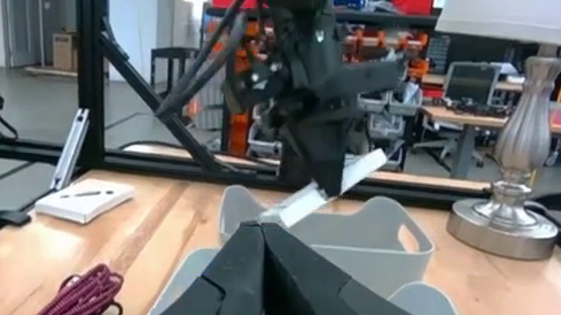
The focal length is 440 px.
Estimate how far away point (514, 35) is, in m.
0.451
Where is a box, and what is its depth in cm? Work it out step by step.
Pixel: (60, 56)
Endpoints: (64, 32), (64, 70)
Apparent size = 70 - 32 = 38 px
Actual size ≈ 38.9 cm
Distance from the camera = focal length · actual size / apparent size = 440 · 38.9 / 38 = 450.4 cm
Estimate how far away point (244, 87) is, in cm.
35.8
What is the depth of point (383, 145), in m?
2.103
